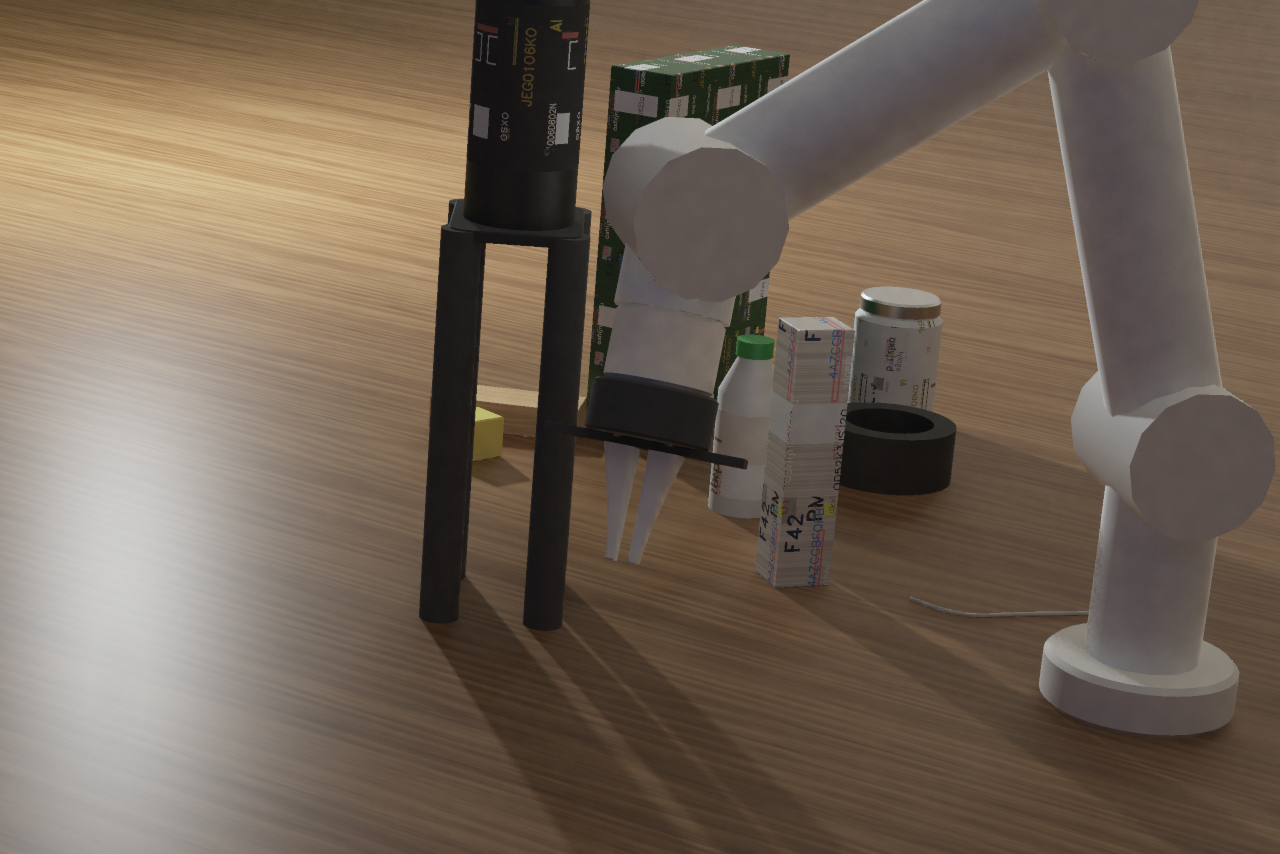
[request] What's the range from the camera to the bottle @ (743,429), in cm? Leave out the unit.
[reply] 208
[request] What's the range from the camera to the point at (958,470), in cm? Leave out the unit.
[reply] 228
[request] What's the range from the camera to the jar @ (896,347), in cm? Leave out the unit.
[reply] 234
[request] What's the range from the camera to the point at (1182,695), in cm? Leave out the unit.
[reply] 171
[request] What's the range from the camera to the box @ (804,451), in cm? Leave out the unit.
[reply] 192
